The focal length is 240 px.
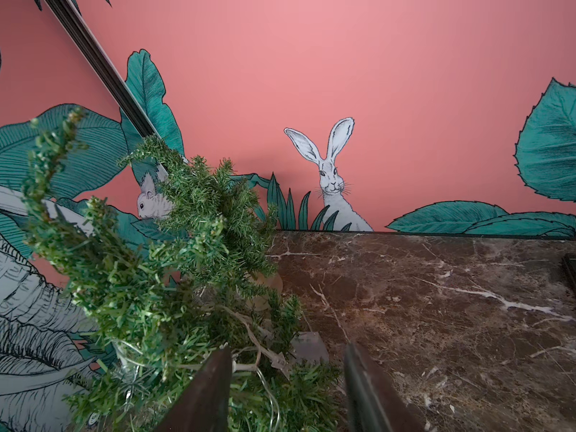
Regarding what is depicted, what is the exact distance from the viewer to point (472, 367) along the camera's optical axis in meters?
0.366

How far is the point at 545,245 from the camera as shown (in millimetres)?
459

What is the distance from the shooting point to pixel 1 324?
496mm

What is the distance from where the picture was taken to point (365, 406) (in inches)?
2.65

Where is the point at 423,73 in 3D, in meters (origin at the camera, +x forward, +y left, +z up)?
(0.423, -0.231, 0.226)

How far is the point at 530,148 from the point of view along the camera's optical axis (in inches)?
16.73

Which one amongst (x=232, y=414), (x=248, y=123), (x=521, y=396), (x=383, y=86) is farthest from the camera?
(x=248, y=123)

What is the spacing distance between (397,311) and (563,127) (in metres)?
0.383

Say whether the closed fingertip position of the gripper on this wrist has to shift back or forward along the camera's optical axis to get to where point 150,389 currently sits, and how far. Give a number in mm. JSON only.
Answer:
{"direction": "forward", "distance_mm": 75}

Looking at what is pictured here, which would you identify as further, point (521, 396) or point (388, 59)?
point (388, 59)

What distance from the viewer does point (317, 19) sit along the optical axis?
1.432 ft

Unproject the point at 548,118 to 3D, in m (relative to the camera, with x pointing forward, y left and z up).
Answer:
(0.394, -0.411, 0.143)

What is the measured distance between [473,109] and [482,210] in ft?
0.681

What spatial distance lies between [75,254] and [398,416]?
16.7 centimetres

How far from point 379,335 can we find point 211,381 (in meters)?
0.452

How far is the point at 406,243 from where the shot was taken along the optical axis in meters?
0.575

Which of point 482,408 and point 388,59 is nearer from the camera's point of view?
point 482,408

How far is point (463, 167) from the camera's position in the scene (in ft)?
1.596

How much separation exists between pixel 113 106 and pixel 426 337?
3.041ft

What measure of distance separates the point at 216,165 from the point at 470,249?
691 millimetres

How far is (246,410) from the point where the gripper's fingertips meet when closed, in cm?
12.0

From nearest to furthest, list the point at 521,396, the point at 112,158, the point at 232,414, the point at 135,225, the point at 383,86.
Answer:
the point at 232,414
the point at 521,396
the point at 383,86
the point at 112,158
the point at 135,225

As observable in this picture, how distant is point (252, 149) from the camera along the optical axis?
0.668 m

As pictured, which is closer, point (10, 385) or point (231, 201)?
point (231, 201)

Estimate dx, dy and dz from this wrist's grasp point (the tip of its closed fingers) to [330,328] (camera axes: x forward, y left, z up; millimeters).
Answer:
(395, -86, -160)

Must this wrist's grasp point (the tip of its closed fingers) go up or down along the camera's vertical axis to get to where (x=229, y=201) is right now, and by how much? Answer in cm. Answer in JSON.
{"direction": "up", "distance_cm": 7.7}

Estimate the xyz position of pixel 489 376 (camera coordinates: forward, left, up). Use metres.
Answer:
(0.353, -0.293, -0.219)
